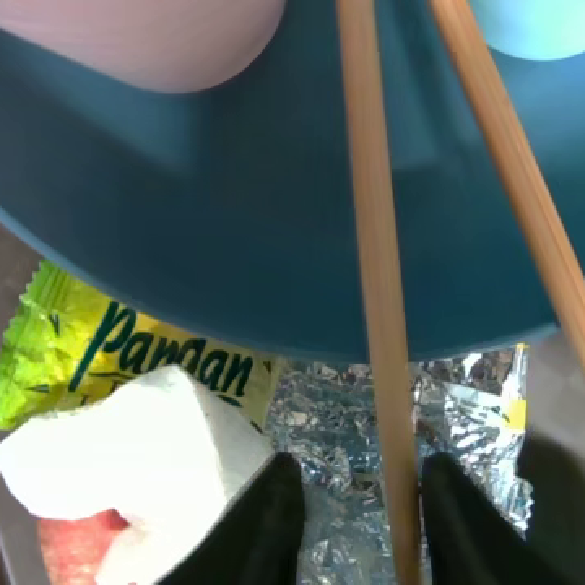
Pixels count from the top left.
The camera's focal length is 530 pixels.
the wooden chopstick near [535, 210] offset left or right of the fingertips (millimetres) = 32 right
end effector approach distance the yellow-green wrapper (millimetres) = 39
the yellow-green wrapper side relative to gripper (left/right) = left
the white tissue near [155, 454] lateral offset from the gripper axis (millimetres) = 45 left
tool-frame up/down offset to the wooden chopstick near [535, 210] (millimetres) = 45 up
